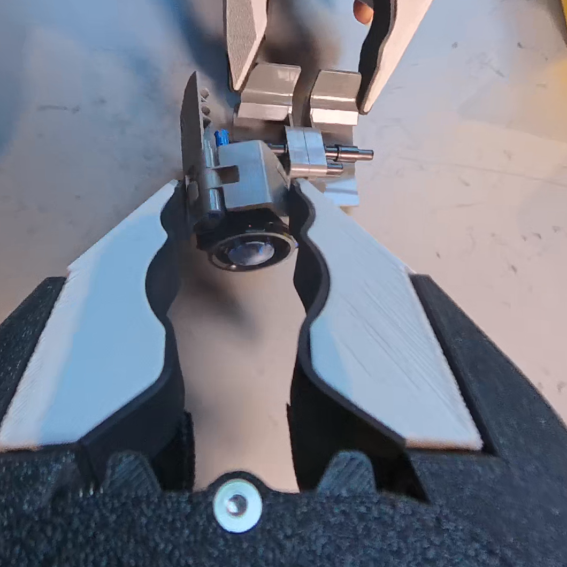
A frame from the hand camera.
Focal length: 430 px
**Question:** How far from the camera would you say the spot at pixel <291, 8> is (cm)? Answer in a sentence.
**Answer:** The camera is separated from the spot at pixel <291, 8> by 20.2 cm.

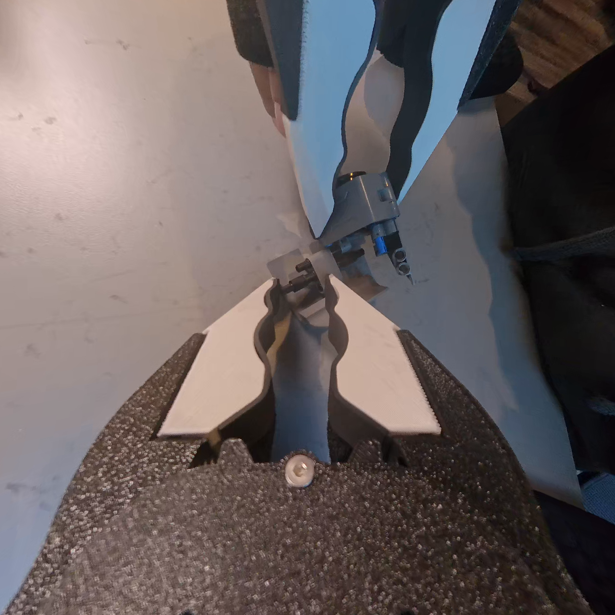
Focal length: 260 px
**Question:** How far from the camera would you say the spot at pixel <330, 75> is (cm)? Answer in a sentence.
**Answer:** The camera is separated from the spot at pixel <330, 75> by 9.1 cm.

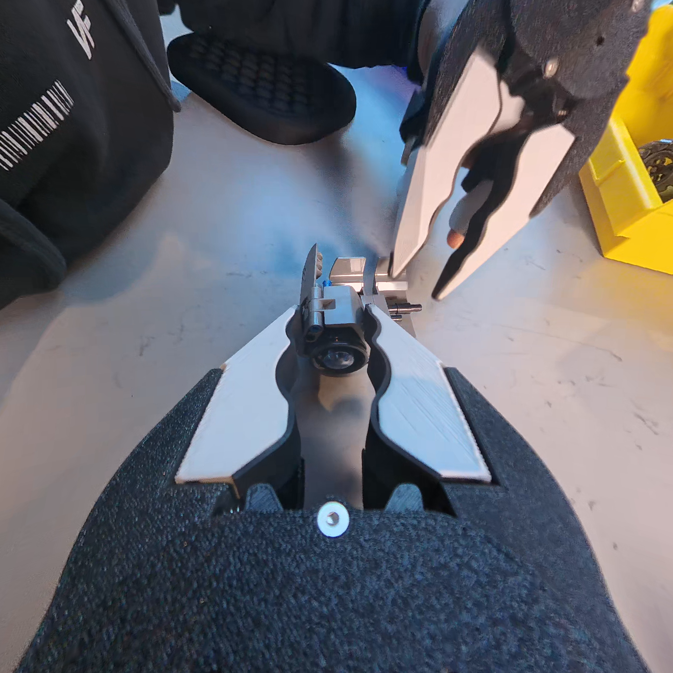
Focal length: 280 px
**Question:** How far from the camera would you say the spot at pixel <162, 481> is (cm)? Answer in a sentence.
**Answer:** The camera is separated from the spot at pixel <162, 481> by 6.1 cm.

